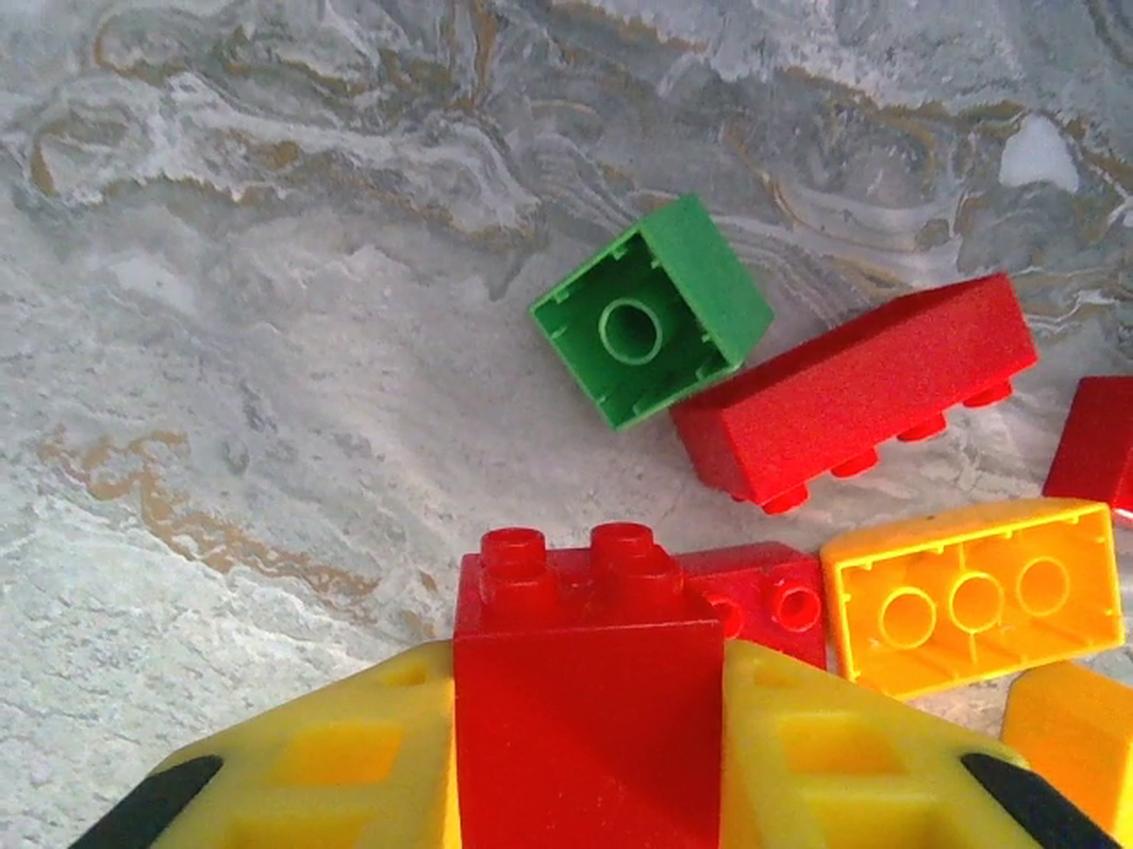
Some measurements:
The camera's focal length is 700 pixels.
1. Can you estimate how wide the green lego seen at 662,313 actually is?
0.041 meters
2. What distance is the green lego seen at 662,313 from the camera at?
0.131 meters
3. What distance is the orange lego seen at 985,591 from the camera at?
0.146 meters
